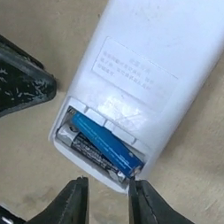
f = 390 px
The spot at pixel (x=201, y=176) is how far from the remote control at (x=174, y=22)? [centimetres]
Looks like 7.6 cm.
The dark battery at (x=80, y=145) is how far from the spot at pixel (x=219, y=220)? [centimetres]
Looks like 7.8 cm.
The blue battery at (x=109, y=147) is how far from the spot at pixel (x=104, y=197)? [centimetres]
Looks like 4.5 cm.
The spot at pixel (x=16, y=130) is how far from the spot at pixel (x=76, y=212)? [centimetres]
Looks like 12.3 cm.
The spot at pixel (x=113, y=98) is how far from the spot at pixel (x=156, y=124)? [centimetres]
Looks like 2.3 cm.
Of the dark battery at (x=80, y=145) and the remote control at (x=174, y=22), which one is farther from the camera?
The dark battery is deeper.
When you look at this picture and think about how far things are from the camera, which would you say is nearer, the blue battery at (x=109, y=147) or the spot at pixel (x=76, y=212)?
Should be the spot at pixel (x=76, y=212).
